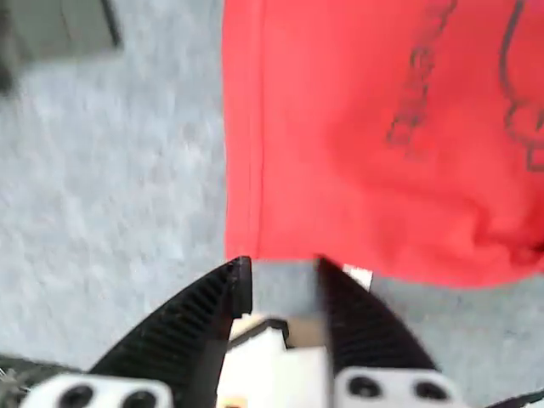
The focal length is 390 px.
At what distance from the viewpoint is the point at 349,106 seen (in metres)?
0.180

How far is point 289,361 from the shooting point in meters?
0.270

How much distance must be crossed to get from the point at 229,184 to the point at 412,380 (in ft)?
0.465

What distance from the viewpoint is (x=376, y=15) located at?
6.34 inches

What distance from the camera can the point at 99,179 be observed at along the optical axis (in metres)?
0.201

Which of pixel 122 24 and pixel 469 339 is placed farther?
pixel 469 339

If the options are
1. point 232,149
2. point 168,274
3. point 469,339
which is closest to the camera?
point 232,149

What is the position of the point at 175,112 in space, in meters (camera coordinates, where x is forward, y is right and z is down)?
(0.183, -0.041, -0.042)

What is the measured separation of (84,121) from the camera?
18.4 centimetres

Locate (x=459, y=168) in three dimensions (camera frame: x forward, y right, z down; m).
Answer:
(0.196, 0.099, -0.017)

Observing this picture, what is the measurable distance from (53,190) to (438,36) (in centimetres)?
20.0

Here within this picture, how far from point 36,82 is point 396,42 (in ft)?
0.526

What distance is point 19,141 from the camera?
189mm

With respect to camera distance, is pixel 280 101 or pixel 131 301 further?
pixel 131 301

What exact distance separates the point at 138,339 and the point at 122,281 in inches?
6.25

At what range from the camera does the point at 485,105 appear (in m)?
0.181

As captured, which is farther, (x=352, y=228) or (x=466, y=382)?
(x=466, y=382)

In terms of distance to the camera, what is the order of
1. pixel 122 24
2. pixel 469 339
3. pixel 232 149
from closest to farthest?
1. pixel 122 24
2. pixel 232 149
3. pixel 469 339

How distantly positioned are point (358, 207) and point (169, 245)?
0.108 meters

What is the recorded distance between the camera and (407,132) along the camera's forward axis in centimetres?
18.7

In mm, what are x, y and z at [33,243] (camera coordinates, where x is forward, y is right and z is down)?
(221, -131, 24)

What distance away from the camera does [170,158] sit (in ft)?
0.640
